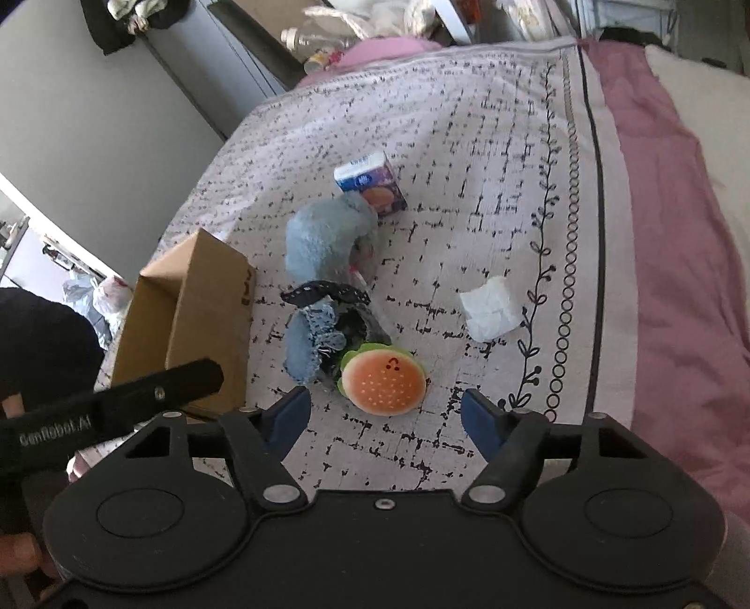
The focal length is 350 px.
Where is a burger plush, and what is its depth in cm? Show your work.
Pixel: (383, 381)
Edges: (340, 375), (426, 384)
Span in the image = √((426 - 340)² + (384 - 375)²) = 86 px
Actual span ≈ 6.1 cm
Depth = focal length · actual span / span in the image = 350 · 6.1 / 86 = 24.8 cm
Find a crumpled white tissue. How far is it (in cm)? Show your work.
Pixel: (490, 314)
Edges: (465, 322), (515, 297)
Span in the image = √((515 - 465)² + (322 - 297)²) = 56 px
Actual span ≈ 4.2 cm
Depth = focal length · actual span / span in the image = 350 · 4.2 / 56 = 26.2 cm
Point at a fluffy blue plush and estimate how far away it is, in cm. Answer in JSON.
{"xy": [324, 234], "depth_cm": 28.4}
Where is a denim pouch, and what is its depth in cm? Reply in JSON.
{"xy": [310, 345], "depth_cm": 26.3}
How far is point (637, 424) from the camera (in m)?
0.185
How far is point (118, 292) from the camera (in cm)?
123.3
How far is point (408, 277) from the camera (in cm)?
31.7
